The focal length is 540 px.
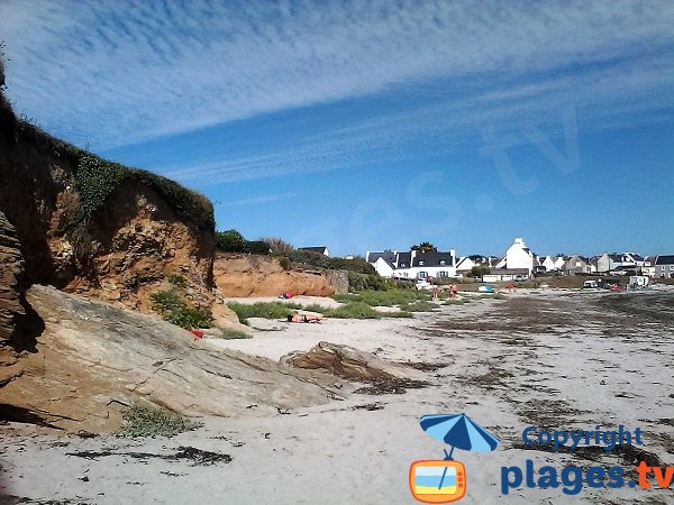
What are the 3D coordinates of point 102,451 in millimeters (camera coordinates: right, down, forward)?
(-2496, 2125, 5805)

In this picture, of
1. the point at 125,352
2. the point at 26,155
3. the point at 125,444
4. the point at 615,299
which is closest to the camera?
the point at 125,444

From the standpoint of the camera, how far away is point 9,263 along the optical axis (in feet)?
22.3

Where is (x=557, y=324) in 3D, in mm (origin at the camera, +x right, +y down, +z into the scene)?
(10370, 3404, 25594)

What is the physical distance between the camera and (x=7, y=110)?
951cm

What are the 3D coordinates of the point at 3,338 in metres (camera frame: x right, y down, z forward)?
(-3.89, 1.00, 6.36)

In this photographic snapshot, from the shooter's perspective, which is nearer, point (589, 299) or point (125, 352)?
point (125, 352)

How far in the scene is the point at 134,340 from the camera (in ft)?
25.3

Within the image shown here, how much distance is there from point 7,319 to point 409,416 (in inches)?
211

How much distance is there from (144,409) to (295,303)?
2420 centimetres

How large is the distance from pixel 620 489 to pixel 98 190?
37.9 ft

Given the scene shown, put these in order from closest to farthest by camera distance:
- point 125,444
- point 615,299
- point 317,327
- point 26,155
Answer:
point 125,444
point 26,155
point 317,327
point 615,299

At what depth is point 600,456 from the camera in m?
6.41

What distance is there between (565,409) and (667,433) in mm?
1510

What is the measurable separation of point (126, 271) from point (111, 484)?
9337mm

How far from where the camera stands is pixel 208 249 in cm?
1747

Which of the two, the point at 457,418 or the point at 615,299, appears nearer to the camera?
the point at 457,418

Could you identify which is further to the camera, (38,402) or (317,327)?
(317,327)

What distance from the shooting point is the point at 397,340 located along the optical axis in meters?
17.7

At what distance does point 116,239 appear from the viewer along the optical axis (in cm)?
1338

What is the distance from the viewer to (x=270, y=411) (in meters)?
7.75

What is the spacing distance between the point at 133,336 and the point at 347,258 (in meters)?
58.2

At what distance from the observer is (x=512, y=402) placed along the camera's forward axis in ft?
29.8
